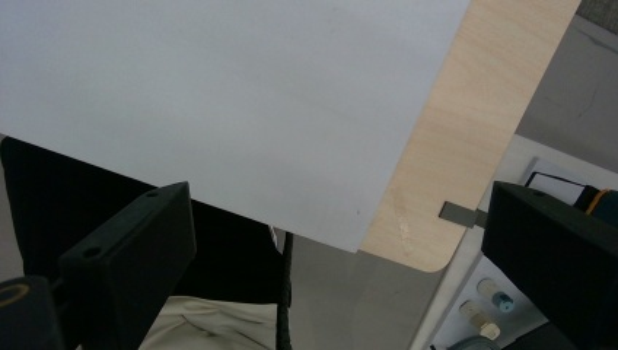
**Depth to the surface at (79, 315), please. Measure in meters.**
0.060 m.

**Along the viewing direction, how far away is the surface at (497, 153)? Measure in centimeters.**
40.8 cm.

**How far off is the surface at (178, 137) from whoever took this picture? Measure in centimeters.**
35.1 cm.

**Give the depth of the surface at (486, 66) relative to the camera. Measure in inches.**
15.2 in.

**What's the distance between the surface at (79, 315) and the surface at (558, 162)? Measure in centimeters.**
154.8 cm.

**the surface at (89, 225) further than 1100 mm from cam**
No.

